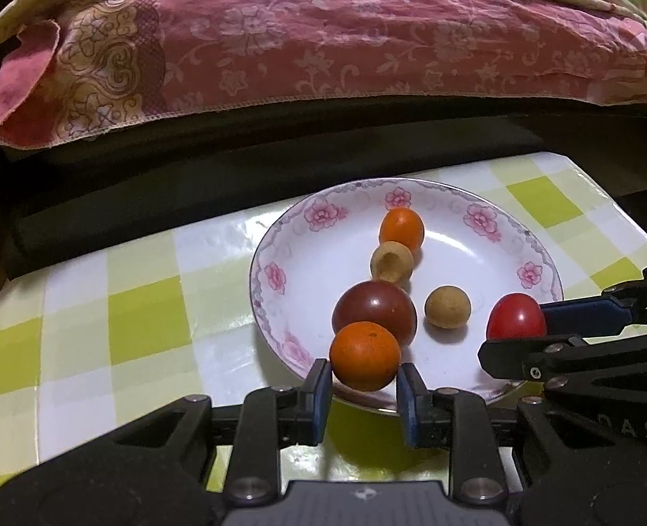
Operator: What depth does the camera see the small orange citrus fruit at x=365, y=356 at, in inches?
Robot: 5.7in
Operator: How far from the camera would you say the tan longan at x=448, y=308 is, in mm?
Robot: 209mm
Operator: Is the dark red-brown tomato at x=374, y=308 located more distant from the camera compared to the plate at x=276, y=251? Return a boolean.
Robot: false
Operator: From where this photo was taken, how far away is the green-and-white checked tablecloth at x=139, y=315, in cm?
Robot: 23.7cm
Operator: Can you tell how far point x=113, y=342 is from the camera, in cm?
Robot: 22.3cm
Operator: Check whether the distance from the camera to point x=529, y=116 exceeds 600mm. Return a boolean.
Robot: false
